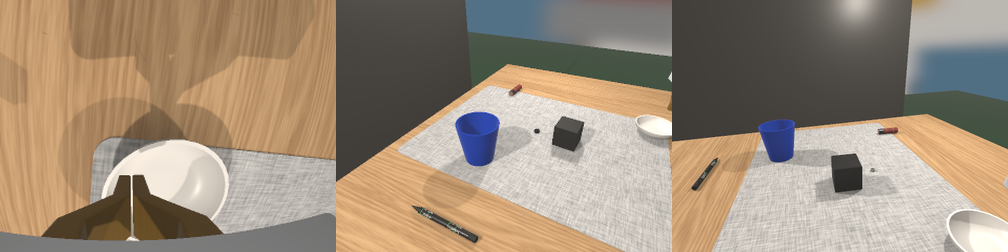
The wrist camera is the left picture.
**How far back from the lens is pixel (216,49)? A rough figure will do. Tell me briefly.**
Depth: 154 millimetres.

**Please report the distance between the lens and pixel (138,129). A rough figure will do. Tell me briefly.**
Around 161 millimetres.

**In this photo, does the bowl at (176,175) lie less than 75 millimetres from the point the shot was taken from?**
no

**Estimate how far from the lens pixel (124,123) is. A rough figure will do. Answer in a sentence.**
Pixel (124,123) sits about 157 millimetres away.

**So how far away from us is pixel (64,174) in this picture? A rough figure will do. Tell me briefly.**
Around 159 millimetres.

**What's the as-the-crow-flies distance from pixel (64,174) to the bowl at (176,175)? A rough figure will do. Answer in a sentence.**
They're about 88 millimetres apart.

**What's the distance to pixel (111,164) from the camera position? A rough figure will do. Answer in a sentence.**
It's 164 millimetres away.

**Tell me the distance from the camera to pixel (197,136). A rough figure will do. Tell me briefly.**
Roughly 174 millimetres.

